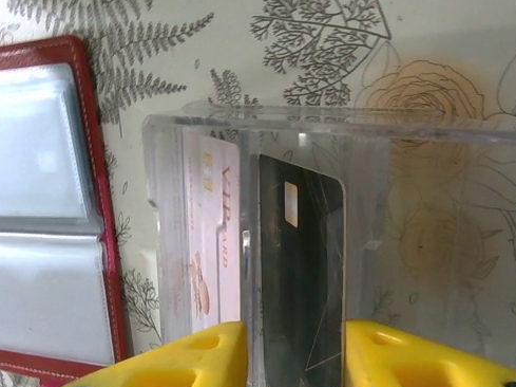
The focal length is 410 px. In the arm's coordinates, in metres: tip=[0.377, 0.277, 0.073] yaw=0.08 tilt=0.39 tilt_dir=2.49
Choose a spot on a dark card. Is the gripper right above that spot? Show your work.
Dark card: pixel (301, 278)
Spot straight below the gripper: (309, 312)
Gap right in the picture ≈ -0.003 m
Gap up in the picture ≈ 0.008 m
Picture right, in the arm's axes = (cos(yaw), sin(yaw)) = (cos(0.08), sin(0.08)) = (0.997, 0.080)
Picture up, in the arm's axes = (-sin(yaw), cos(yaw)) = (-0.080, 0.997)
Move = gap right × picture right + gap up × picture up = -0.003 × (0.997, 0.080) + 0.008 × (-0.080, 0.997) = (-0.004, 0.008) m
Target = tip + move = (0.377, 0.277) + (-0.004, 0.008) = (0.373, 0.285) m
Distance to move = √((-0.004)² + 0.008²) = 0.009 m
Lined up (within 0.02 m)? 0.009 < 0.02, so yes
